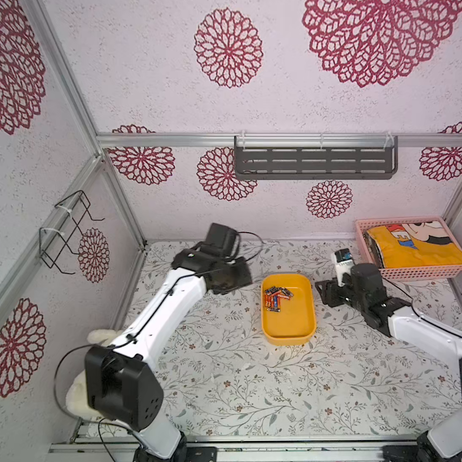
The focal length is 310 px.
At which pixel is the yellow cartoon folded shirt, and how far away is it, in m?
(412, 245), 1.122 m
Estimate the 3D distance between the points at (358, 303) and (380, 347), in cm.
29.5
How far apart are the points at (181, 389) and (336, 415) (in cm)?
43.0
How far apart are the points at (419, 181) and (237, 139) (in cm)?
64.5
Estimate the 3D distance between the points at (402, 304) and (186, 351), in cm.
63.3
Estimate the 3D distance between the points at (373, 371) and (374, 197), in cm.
61.6
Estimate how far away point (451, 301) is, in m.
1.07
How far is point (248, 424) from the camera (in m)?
0.82
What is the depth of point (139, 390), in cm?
43.1
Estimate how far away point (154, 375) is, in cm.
45.6
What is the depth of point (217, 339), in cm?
97.5
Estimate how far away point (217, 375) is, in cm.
90.0
